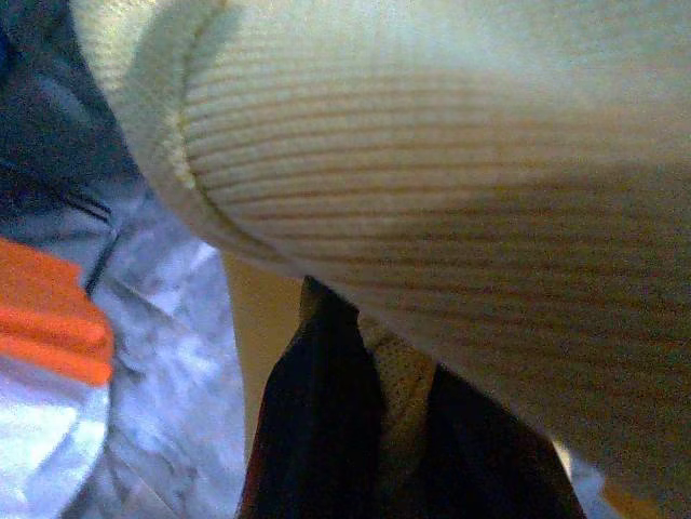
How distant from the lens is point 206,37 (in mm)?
62

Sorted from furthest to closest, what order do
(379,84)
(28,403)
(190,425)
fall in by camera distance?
(190,425) → (28,403) → (379,84)

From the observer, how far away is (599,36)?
6.0 cm

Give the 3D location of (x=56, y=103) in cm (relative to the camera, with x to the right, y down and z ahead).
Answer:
(-61.7, -33.5, 92.9)

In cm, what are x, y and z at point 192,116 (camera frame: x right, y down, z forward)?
(-2.1, -2.0, 6.1)

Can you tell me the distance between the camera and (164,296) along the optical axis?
1035 millimetres

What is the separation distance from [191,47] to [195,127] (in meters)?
0.012

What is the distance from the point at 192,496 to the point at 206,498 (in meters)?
0.031

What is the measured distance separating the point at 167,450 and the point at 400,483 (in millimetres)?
954

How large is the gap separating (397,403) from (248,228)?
0.033 m

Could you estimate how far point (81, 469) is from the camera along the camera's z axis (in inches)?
27.75

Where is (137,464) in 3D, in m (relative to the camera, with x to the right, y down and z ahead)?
(-0.422, 0.415, 0.883)

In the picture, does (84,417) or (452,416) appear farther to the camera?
(84,417)

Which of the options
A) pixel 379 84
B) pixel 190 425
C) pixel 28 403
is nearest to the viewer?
pixel 379 84

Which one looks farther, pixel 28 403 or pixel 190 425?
pixel 190 425

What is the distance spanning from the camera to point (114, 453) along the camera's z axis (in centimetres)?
91.4

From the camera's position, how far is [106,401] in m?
0.846

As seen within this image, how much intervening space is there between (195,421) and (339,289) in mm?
924

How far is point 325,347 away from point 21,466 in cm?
79.0

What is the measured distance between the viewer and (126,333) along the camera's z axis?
3.393 feet

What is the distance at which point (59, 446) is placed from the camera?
68.8 centimetres

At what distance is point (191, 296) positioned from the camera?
3.290 feet

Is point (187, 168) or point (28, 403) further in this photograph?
point (28, 403)
